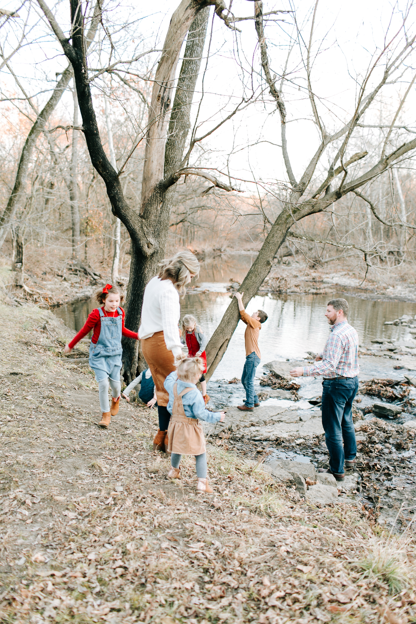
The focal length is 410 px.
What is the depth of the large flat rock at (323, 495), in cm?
452.0
